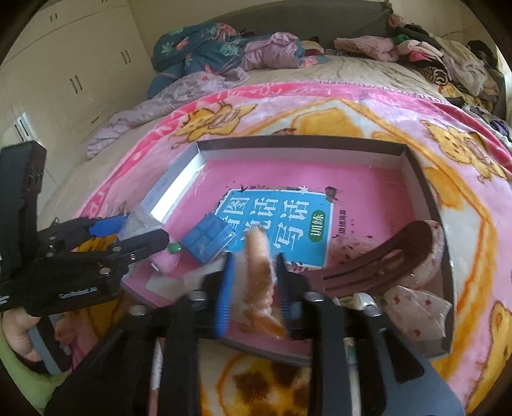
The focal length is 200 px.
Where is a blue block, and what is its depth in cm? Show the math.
Position in the image: (208, 240)
Opposite edges: (191, 255), (226, 222)
Apparent size = sqrt((226 - 191)**2 + (255 - 222)**2) = 48 px
True size ~ 4.2 cm
Depth = focal length * true size / apparent size = 200 * 4.2 / 48 = 17.5 cm
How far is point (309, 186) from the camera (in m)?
0.215
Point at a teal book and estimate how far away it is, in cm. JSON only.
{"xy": [282, 224], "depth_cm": 18.6}
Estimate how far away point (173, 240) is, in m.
0.175
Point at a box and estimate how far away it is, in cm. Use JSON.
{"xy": [301, 141], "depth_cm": 23.4}
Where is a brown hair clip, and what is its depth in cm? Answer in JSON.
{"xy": [378, 262], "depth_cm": 11.3}
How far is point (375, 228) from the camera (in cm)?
16.0
